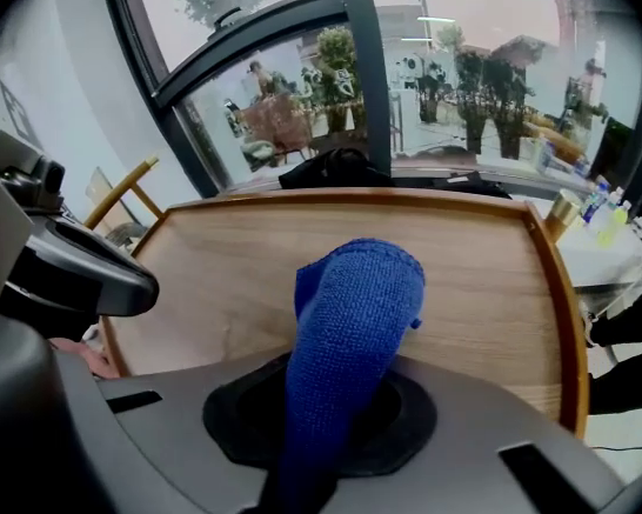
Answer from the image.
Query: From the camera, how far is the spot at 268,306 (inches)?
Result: 5.5
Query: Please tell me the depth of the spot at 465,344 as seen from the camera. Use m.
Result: 0.082
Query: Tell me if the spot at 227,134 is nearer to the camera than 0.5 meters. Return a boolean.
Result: false
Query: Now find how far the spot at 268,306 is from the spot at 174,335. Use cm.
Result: 11.8
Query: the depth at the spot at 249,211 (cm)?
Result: 23.4
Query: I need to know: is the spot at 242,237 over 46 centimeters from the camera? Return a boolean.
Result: false
